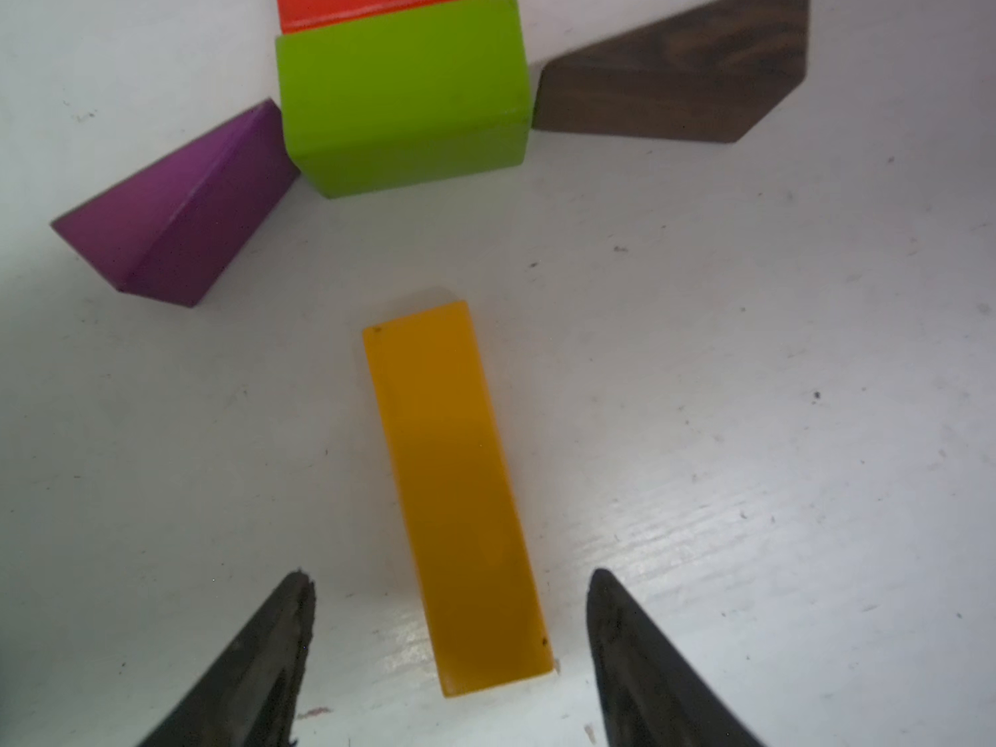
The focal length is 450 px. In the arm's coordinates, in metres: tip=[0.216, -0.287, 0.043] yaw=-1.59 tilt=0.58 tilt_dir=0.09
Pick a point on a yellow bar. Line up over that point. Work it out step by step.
Yellow bar: pixel (454, 494)
Where the gripper would land: (456, 561)
Error right in the image ≈ 0.000 m
Error up in the image ≈ 0.015 m
Image right, in the arm's axes = (cos(yaw), sin(yaw)) = (cos(-1.59), sin(-1.59)) = (-0.019, -1.000)
Image up, in the arm's axes = (-sin(yaw), cos(yaw)) = (1.000, -0.019)
Move = error right * image right + error up * image up = 0.000 * (-0.019, -1.000) + 0.015 * (1.000, -0.019) = (0.015, 0.000) m
New position = tip + move = (0.216, -0.287) + (0.015, 0.000) = (0.231, -0.287) m
Length of the move = sqrt(0.015^2 + 0.000^2) = 0.015 m
Lined up already (within 0.02 m)? 0.015 < 0.02, so yes
